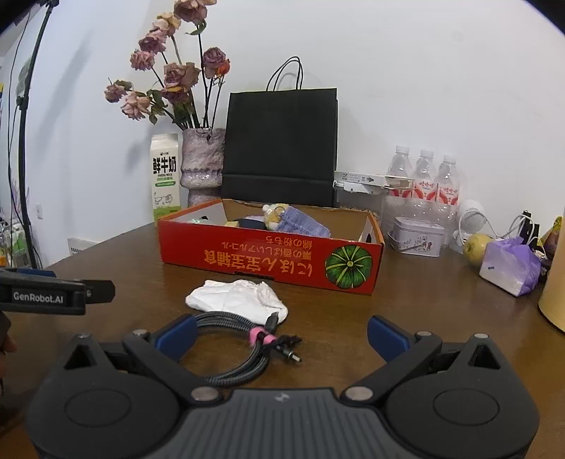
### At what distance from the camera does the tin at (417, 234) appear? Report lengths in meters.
Around 0.478 meters.

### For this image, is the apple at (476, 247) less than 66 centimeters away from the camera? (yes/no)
yes

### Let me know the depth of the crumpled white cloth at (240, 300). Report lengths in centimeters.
Estimated at 28.1 centimeters.

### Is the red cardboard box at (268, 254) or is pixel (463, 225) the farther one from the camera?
That's pixel (463, 225).

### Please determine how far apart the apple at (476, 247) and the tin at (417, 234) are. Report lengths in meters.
Around 0.130 meters.

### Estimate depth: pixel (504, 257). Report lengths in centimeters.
I'd estimate 33.4 centimeters.

